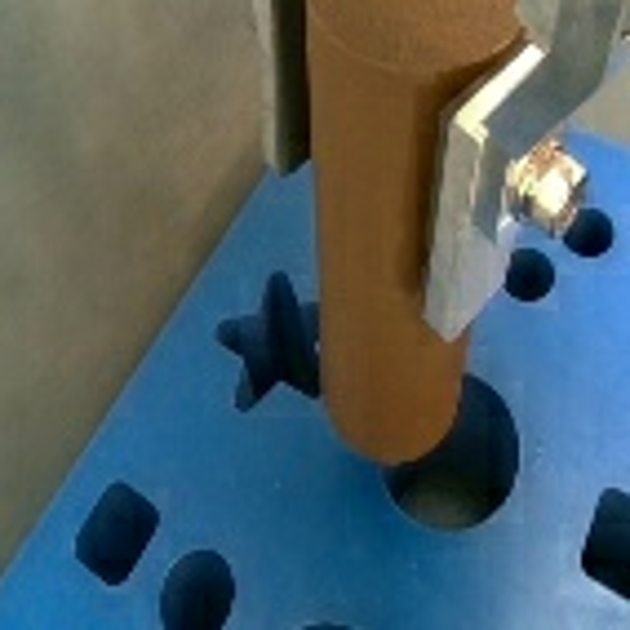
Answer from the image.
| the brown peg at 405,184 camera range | 133 millimetres |
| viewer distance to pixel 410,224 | 140 millimetres |
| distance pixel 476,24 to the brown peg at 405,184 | 25 millimetres |
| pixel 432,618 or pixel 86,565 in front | pixel 432,618 |
